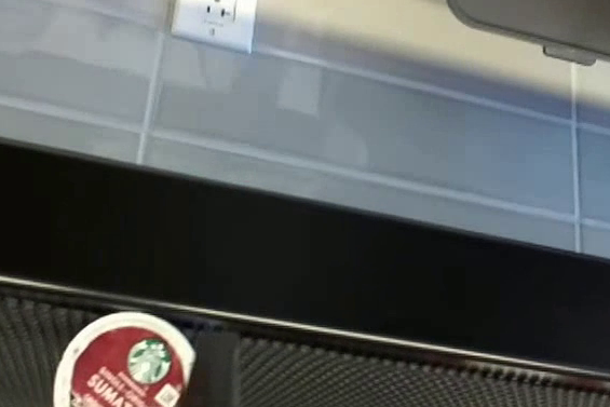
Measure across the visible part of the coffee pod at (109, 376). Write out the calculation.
Physical span ≈ 4.8 cm
Endpoints: (54, 403), (187, 340)
Apparent span = √((187 − 54)² + (403 − 340)²) = 147 px
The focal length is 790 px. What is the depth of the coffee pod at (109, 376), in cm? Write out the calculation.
Depth = focal length × physical span ÷ apparent span = 790 × 4.8 ÷ 147 = 25.8 cm
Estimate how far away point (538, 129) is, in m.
0.754
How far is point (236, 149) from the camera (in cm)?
65.8
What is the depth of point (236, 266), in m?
0.267
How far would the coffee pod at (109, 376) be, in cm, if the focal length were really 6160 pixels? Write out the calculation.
Depth = focal length × physical span ÷ apparent span = 6160 × 4.8 ÷ 147 = 201.1 cm
